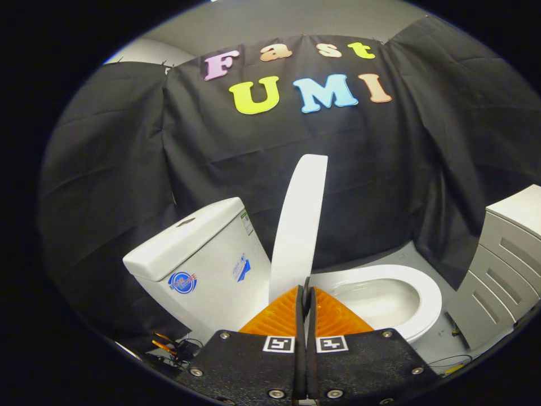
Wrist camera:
Input: camera to pixel (376, 220) longer than camera to pixel (415, 281)?
Output: yes
Input: More than 30 inches between the camera and pixel (210, 142)?
Output: yes
Input: From this vantage point, how far off is pixel (181, 119) in inches? Round it. Number only.
Output: 38
Input: Can you see whether pixel (221, 271) or pixel (379, 176) is farther from the camera?
Output: pixel (379, 176)
Input: In this picture, how far from the camera is pixel (337, 185) in inches? Round it. Number only.
Output: 40
